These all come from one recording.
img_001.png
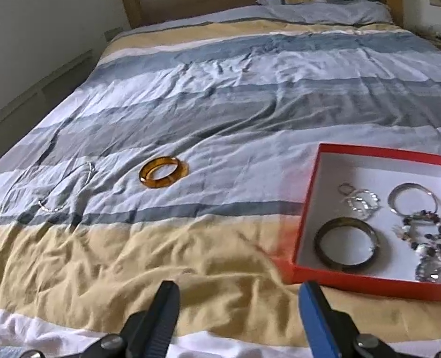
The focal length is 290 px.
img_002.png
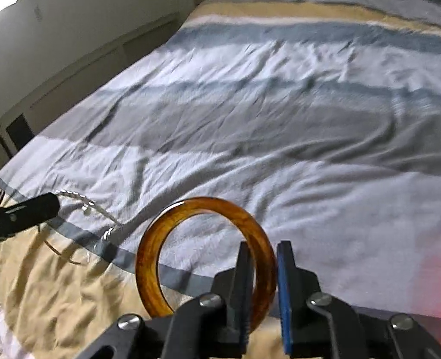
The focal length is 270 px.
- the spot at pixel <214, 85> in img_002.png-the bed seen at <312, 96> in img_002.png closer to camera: the bed seen at <312, 96> in img_002.png
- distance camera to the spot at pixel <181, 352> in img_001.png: 0.218 m
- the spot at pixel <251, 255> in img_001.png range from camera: 0.305 m
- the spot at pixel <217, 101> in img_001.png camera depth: 0.680 m
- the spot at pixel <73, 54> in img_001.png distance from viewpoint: 1.865 m
